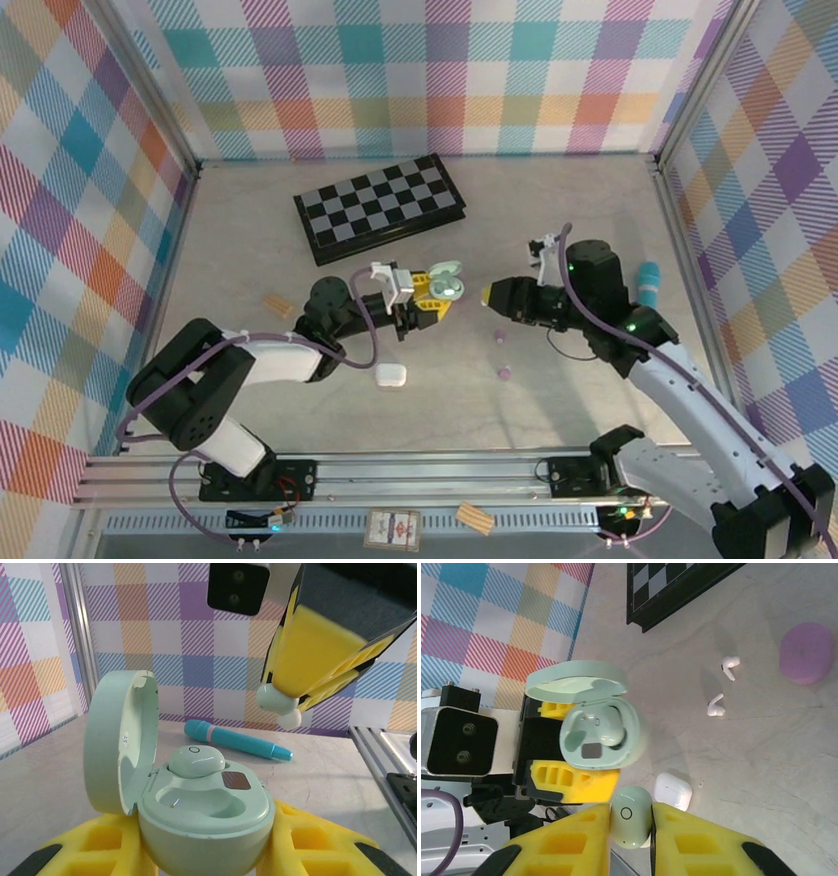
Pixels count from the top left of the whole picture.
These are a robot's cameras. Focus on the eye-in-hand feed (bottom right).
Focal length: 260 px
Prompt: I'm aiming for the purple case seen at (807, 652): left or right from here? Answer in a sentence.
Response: To bring the tool in line with the purple case seen at (807, 652), nudge it right.

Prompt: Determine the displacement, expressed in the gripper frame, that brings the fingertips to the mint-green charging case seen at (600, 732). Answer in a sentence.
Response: Seen from the gripper's frame, the fingertips reach the mint-green charging case seen at (600, 732) by moving 1.5 cm to the left, 0.9 cm up and 4.8 cm forward.

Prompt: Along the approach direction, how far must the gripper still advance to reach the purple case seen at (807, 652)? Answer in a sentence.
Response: Moving straight along its axis, the tool tip reaches the level of the purple case seen at (807, 652) after 18.1 cm.

